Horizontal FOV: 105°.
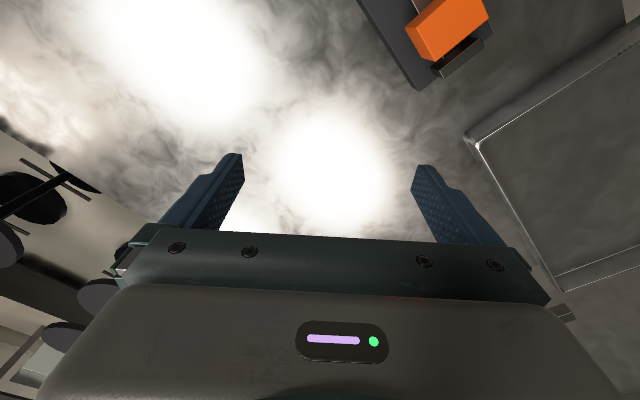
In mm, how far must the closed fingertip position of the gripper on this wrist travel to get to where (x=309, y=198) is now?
450

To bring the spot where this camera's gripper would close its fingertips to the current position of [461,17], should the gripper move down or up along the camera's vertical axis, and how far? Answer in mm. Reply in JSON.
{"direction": "up", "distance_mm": 199}

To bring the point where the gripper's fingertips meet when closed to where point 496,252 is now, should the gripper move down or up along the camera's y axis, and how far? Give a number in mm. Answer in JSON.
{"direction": "down", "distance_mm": 34}

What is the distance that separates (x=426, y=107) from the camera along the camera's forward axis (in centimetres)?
48.4

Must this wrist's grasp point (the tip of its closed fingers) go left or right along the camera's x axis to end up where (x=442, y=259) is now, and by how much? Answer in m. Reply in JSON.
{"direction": "right", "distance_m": 0.030}

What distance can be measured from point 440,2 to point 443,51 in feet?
0.173

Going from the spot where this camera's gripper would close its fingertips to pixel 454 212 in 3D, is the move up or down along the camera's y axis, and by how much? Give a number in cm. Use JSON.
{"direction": "down", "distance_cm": 2.4}

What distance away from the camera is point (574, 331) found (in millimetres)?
1229

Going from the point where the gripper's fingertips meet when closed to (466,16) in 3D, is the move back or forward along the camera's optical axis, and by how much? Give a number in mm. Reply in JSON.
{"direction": "forward", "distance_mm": 132}

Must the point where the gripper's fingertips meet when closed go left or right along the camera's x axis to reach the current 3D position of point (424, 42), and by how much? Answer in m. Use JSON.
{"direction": "right", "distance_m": 0.125}

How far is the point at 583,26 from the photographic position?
1.333 feet

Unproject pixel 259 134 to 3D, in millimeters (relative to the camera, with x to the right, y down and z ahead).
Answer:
(-127, -137, 522)

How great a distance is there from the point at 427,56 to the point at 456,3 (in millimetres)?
60

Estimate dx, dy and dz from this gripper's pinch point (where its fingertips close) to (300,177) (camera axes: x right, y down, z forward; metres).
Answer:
(-0.051, -0.034, 0.416)

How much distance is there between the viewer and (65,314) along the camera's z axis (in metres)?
2.102

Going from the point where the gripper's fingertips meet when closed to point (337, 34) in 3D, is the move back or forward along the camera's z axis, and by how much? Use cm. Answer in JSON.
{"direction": "forward", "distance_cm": 25.7}

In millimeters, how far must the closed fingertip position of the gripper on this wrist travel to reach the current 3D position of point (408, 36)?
325

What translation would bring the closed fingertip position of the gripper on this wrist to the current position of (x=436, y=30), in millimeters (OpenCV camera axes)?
(136, -188, 140)

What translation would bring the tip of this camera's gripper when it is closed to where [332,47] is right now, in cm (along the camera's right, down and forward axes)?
(1.6, -24.6, 26.8)

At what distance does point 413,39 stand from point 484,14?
0.269ft
